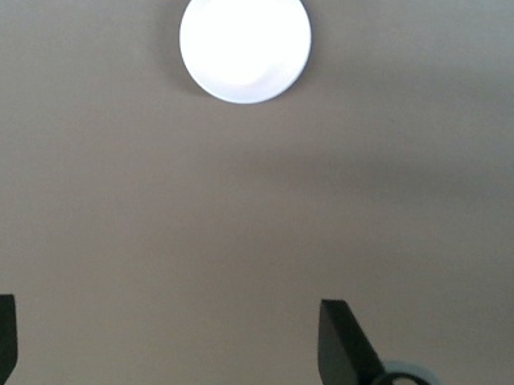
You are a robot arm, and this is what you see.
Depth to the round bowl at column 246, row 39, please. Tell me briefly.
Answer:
Depth: 509 mm.
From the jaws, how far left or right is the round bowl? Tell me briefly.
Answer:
55 mm to the right, more or less.
